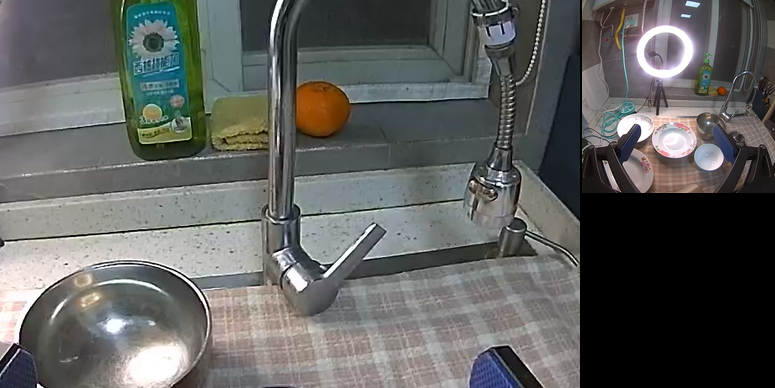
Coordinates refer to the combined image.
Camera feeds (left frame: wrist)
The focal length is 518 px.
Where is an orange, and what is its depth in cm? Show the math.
Position in the image: (323, 109)
Edges: (323, 82), (323, 137)
Span in the image = 137 - 82 = 55 px
Physical span: about 6.5 cm
Distance from the camera = focal length * physical span / span in the image = 518 * 6.5 / 55 = 61.2 cm
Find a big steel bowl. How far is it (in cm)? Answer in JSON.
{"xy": [114, 340], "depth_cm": 38.9}
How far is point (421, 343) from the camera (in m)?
0.416
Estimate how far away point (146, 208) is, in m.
0.606
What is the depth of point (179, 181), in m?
0.603
